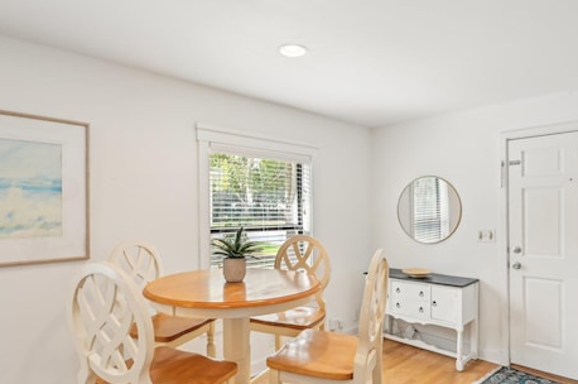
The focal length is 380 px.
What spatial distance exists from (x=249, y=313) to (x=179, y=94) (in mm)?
1882

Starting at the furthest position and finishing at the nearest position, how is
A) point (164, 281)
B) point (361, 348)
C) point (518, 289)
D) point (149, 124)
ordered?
point (518, 289) > point (149, 124) > point (164, 281) > point (361, 348)

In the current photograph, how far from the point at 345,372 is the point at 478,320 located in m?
2.52

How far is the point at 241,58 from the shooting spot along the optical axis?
8.04ft

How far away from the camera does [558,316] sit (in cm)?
302

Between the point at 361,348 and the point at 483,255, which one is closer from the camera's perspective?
the point at 361,348

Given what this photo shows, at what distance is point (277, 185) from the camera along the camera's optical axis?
348 centimetres

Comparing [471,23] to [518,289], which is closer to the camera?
[471,23]

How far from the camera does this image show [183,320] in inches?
84.4

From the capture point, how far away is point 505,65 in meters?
2.54

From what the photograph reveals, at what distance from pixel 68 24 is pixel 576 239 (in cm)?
375

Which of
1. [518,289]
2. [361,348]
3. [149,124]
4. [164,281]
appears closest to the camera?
[361,348]

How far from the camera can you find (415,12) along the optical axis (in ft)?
6.21

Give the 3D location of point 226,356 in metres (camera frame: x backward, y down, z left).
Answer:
(-1.81, 0.80, 0.30)

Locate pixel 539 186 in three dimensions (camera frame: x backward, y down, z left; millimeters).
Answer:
(-3169, -43, -2112)

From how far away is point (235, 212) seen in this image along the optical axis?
3.13 m

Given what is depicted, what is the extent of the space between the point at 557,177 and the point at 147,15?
3.19 metres

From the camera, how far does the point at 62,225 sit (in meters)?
2.24

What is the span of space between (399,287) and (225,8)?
2.83m

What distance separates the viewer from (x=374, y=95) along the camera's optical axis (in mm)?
3186

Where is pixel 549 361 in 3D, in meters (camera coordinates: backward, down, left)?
(-3.04, 1.41, -2.16)

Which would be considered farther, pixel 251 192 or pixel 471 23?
pixel 251 192

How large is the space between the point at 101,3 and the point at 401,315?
3.32 metres
